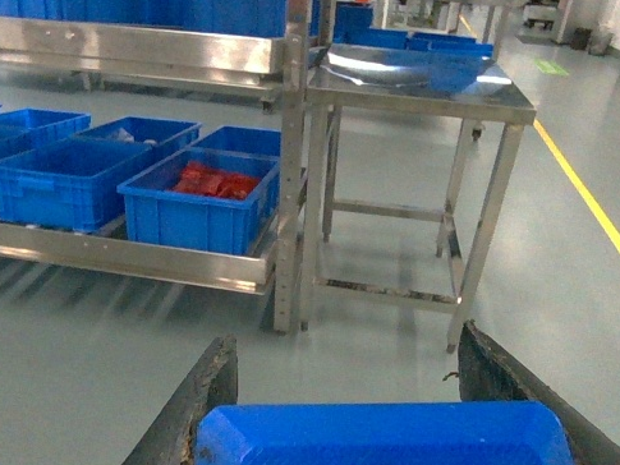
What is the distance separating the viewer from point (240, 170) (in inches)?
67.35

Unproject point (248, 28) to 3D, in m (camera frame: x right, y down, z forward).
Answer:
(-0.178, -0.595, 1.512)

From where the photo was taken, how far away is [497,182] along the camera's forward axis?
130.4cm

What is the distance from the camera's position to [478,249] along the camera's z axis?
4.618 feet

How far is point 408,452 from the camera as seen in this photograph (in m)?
0.06

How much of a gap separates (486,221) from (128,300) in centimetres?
116.8

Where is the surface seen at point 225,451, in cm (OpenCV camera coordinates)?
(-1.2, 3.2, 7.5)

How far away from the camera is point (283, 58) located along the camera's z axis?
1188mm

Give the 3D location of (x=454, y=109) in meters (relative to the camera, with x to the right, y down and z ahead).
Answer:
(0.342, -0.292, 1.235)

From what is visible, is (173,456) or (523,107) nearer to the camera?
(173,456)

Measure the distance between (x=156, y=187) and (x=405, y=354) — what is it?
904 millimetres

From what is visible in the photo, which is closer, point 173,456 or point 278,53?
point 173,456

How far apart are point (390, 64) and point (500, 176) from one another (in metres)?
0.52

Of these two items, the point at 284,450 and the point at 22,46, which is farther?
the point at 22,46

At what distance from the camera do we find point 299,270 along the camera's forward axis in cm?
158.8

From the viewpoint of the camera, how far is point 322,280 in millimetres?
1580

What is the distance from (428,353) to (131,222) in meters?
0.96

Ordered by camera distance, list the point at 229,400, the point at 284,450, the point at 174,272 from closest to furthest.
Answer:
the point at 284,450
the point at 229,400
the point at 174,272

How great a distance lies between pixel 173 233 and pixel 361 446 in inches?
52.95

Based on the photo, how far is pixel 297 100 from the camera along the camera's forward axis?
124.4 centimetres

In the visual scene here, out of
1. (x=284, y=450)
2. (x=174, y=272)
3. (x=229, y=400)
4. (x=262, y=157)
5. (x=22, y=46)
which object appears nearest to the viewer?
(x=284, y=450)

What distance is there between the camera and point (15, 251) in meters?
1.43
